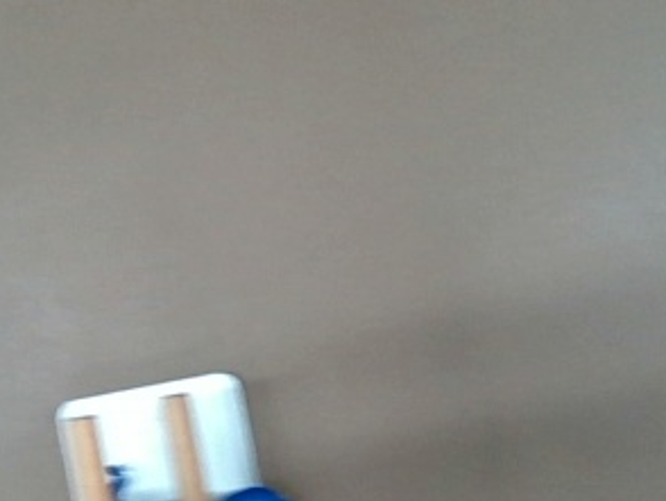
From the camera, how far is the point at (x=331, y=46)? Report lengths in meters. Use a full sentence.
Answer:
In camera coordinates, the point at (x=331, y=46) has a depth of 0.540 m.
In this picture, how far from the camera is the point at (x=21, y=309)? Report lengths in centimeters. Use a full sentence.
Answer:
The distance from the camera to the point at (x=21, y=309) is 50.3 cm.
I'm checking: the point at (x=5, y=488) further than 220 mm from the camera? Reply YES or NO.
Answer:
YES
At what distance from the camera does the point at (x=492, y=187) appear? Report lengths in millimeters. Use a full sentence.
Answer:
Seen from the camera, the point at (x=492, y=187) lies at a depth of 542 mm.
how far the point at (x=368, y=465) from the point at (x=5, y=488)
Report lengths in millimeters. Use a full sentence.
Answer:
The segment joining the point at (x=368, y=465) and the point at (x=5, y=488) has a length of 216 mm.
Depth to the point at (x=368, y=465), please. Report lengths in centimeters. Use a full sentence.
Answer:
The range from the camera to the point at (x=368, y=465) is 51.6 cm.
